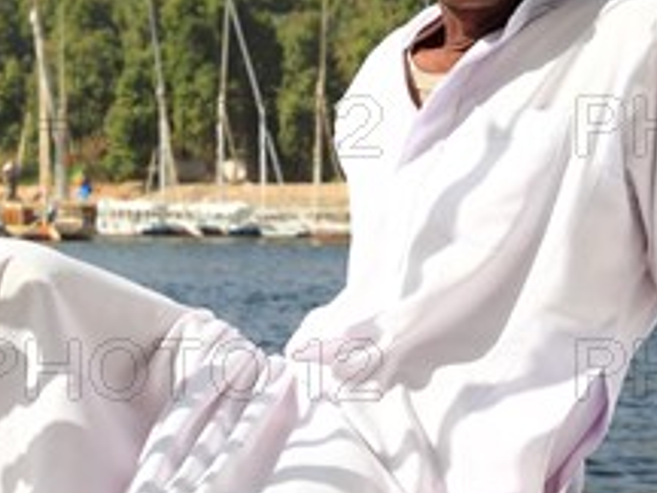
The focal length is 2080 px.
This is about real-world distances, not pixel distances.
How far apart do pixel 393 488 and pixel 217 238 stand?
6674 cm

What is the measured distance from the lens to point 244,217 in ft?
221

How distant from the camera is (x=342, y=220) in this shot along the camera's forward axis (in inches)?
2620

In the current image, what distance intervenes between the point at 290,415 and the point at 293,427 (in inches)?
0.6

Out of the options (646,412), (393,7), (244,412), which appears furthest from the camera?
(393,7)

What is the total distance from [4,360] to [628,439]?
13.3 m

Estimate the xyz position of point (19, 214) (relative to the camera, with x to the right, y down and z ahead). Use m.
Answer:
(-9.65, -1.00, 64.66)

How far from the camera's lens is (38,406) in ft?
7.72

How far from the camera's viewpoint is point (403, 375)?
2.54 metres

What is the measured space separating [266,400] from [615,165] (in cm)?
51

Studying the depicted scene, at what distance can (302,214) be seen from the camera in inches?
2662

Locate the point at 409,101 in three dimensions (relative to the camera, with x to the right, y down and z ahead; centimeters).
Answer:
(11, -19, 272)

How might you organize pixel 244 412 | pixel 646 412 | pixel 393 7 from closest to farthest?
pixel 244 412, pixel 646 412, pixel 393 7

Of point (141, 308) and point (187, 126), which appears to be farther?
point (187, 126)

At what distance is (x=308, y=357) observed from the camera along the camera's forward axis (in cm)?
253

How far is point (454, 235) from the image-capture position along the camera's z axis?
254 cm

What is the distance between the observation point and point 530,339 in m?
2.51

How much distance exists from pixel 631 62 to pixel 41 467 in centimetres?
86

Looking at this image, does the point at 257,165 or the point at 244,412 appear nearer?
the point at 244,412

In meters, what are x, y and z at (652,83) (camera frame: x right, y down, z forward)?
(0.39, -0.20, 2.53)

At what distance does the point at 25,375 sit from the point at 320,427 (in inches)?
13.9

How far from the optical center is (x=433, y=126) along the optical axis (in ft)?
8.60

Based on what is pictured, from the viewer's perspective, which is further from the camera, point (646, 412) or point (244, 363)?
point (646, 412)
